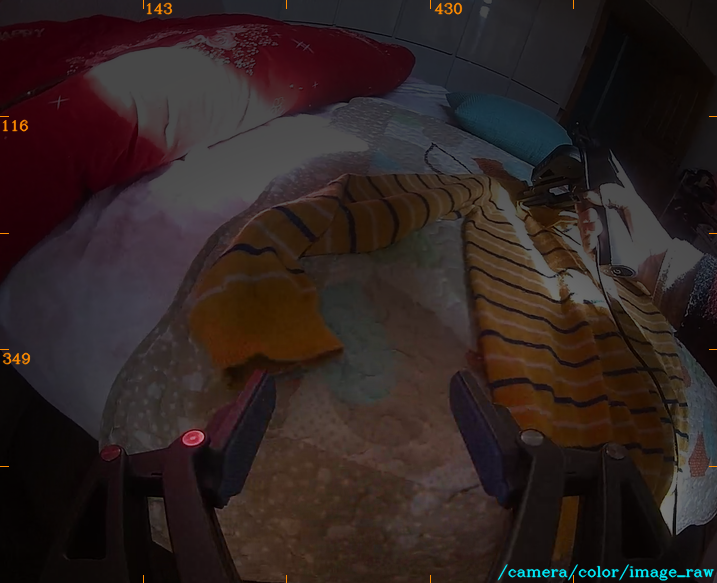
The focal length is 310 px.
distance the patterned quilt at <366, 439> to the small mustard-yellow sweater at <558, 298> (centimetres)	25
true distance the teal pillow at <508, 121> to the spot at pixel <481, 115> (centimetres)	7
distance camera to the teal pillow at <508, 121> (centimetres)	58
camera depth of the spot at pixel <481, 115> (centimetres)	58
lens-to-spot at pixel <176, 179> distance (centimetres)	29
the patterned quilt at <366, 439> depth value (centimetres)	15
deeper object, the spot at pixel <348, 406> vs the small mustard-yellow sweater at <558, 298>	small mustard-yellow sweater at <558, 298>
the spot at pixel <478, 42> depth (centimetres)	146
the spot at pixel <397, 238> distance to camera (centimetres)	27
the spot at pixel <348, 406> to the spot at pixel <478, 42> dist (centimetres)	230
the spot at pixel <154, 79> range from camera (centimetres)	21
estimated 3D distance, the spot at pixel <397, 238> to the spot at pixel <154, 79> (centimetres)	31
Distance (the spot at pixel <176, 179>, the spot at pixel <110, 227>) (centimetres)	11
